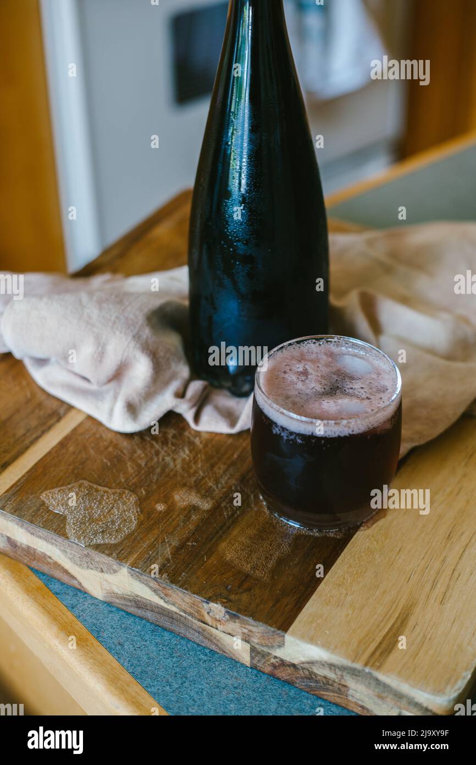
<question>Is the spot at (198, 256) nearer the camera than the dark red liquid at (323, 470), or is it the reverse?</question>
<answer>the dark red liquid at (323, 470)</answer>
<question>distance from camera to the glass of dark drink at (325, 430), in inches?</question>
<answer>24.9 in</answer>
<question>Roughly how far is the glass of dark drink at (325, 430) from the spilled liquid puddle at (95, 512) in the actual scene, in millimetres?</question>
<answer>151 mm</answer>
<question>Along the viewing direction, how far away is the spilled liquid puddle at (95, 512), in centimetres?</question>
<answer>69.1 cm</answer>
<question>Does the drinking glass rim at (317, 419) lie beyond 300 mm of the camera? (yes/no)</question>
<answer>yes</answer>
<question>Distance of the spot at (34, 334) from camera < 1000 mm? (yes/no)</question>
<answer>yes</answer>
